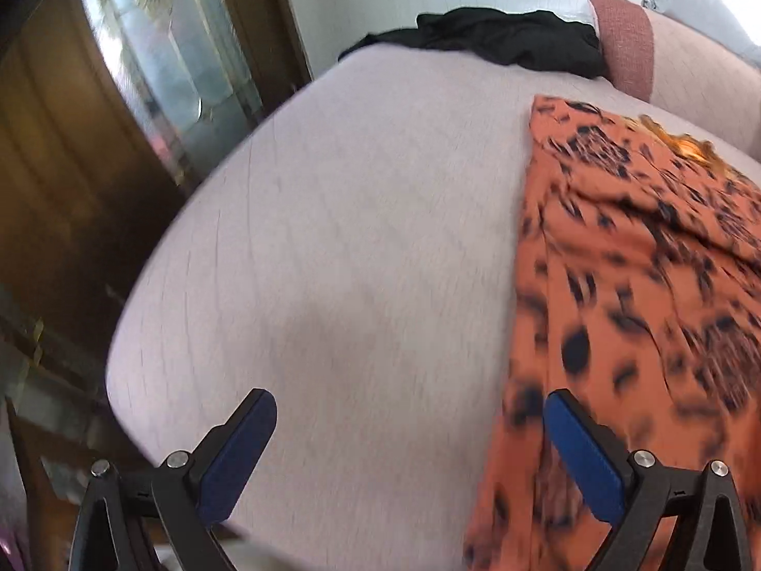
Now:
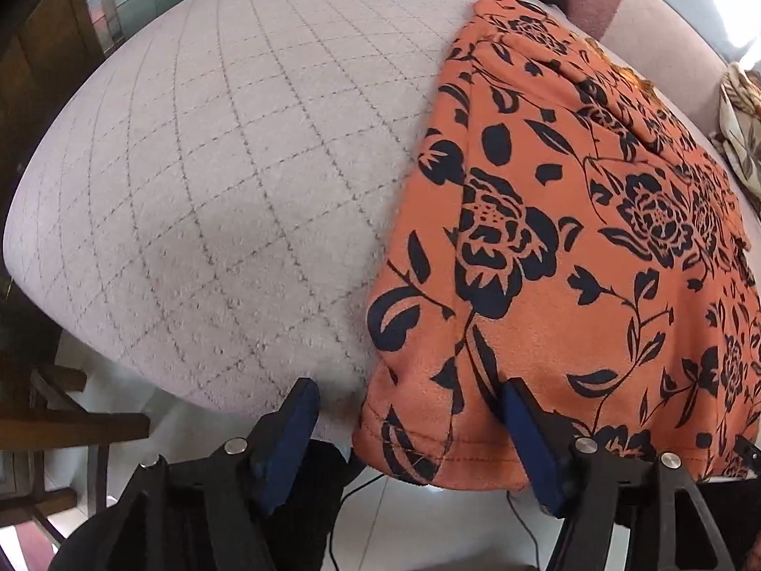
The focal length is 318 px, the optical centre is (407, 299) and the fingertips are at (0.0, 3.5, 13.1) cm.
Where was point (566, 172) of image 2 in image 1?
[643, 369]
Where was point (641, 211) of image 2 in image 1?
[717, 360]
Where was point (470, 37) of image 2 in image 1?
[537, 193]
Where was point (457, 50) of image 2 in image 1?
[527, 221]
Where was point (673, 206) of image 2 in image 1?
[748, 340]
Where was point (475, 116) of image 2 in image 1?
[553, 324]
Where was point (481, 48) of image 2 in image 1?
[550, 209]
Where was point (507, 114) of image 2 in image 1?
[585, 313]
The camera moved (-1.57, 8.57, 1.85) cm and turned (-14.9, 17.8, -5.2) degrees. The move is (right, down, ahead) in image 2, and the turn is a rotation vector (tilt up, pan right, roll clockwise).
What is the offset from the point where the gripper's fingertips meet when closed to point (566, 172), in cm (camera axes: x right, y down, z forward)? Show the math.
Match in image 1: (643, 369)
Lens distortion: too large to triangulate
Estimated depth ≈ 15.6 cm
Right of the camera ≈ 9.1 cm
Down from the camera ≈ -7.3 cm
Offset = (right, down, depth) - fingertips = (9.1, -7.3, 15.6) - (0.0, 3.5, 13.1) = (9.1, -10.8, 2.5) cm
Would closing now pinch that exact spot? no
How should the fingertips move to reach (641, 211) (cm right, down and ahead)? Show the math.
Match in image 1: (717, 360)
Lens distortion: too large to triangulate
Estimated depth ≈ 16.7 cm
Right of the camera ≈ 15.9 cm
Down from the camera ≈ -6.0 cm
Offset = (right, down, depth) - fingertips = (15.9, -6.0, 16.7) - (0.0, 3.5, 13.1) = (15.9, -9.5, 3.6) cm
Would closing now pinch that exact spot? no
